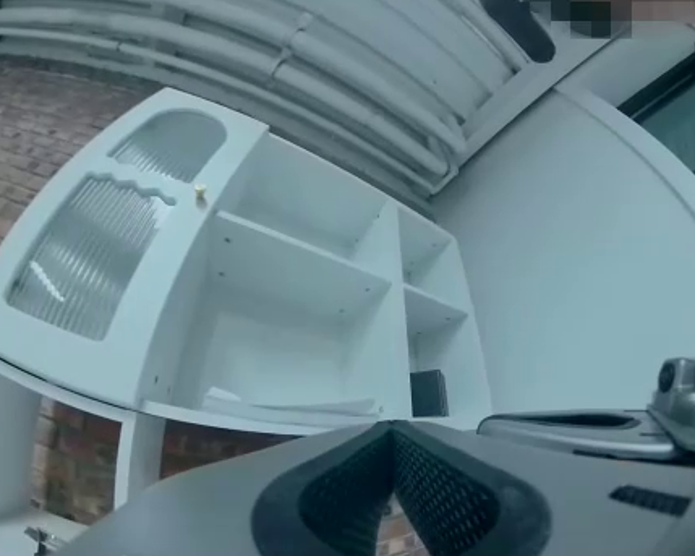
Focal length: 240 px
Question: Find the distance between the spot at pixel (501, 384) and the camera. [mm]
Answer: 767 mm.

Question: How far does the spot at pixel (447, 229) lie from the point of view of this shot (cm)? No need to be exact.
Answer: 136 cm.

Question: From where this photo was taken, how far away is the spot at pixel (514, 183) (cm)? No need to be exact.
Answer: 102 cm.

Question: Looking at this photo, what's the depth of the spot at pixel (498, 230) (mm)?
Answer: 1033 mm.

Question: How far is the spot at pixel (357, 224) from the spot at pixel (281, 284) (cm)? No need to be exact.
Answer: 36 cm.

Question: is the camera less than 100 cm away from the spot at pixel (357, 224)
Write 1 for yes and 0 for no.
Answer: 1

